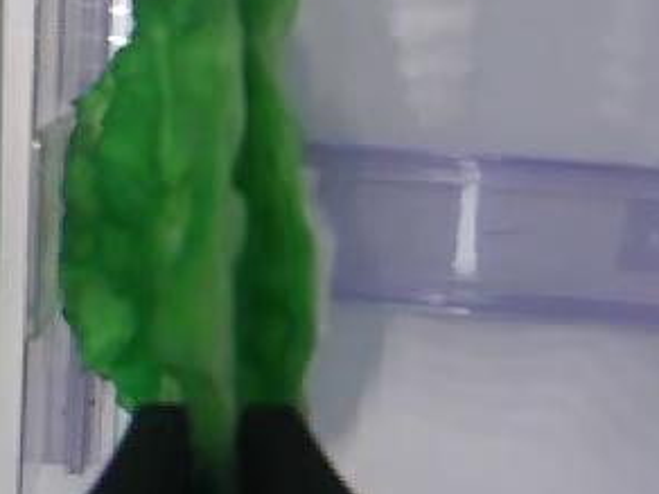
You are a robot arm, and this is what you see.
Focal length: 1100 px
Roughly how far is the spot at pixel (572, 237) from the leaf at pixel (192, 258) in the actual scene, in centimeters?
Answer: My estimate is 13.6 centimeters.
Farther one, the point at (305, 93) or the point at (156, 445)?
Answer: The point at (305, 93) is further.
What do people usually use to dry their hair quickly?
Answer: A hair dryer
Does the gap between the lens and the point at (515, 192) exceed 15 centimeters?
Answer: yes
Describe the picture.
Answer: A dark gripper holds a leafy green thing, perhaps lettuce, in front of a pale surface with clear, purplish plastic bars, possibly inside a fridge.
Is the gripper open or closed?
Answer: Closed on something
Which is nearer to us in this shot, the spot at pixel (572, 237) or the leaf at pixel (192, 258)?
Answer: The leaf sits closer.
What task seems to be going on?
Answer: The gripper seems to be moving a held item into or out of what looks like a fridge.
